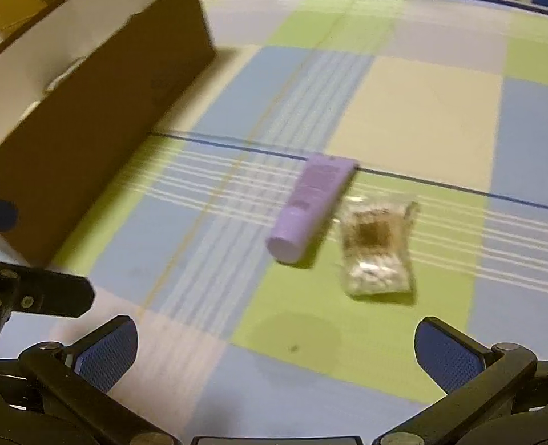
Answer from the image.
Give me the range from the camera to the tube @ (311,207). Use cm.
31.1
Tell me the distance from the viewpoint to the bag @ (376,242). Use cm.
27.9
How far from the camera would you say point (161,191) is in cm?
38.4
How distant is the bag @ (376,242) from the tube @ (311,207) in cm?
5.8
Give the depth of point (409,207) relative to the camera. Use cm.
31.8
What's the distance from my viewpoint to point (531,255) in cm?
27.2
